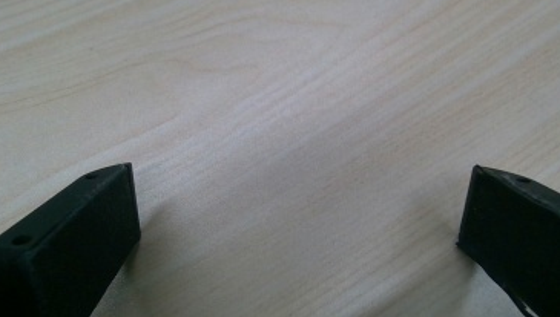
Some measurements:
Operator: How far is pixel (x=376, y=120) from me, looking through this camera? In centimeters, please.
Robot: 11.4 cm
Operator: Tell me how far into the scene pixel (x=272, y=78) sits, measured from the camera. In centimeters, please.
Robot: 12.1 cm
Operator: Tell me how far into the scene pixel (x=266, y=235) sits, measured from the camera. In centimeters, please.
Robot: 9.8 cm
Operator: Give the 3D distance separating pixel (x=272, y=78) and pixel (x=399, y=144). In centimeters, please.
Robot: 5.0 cm
